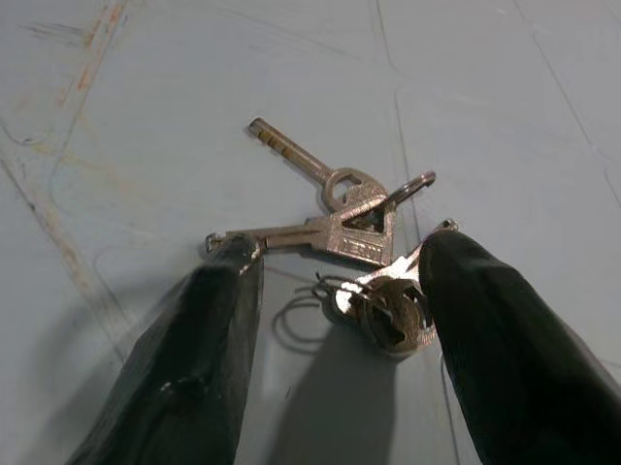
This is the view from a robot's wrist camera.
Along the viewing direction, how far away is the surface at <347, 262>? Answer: 12 cm
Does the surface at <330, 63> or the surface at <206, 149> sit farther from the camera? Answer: the surface at <330, 63>
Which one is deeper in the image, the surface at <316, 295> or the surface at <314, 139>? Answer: the surface at <314, 139>
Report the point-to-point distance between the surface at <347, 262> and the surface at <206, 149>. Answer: 5 cm
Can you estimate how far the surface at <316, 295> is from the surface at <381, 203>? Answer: 4 cm
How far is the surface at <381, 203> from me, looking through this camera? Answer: 13 cm
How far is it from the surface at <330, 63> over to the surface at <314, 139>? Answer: 5 cm
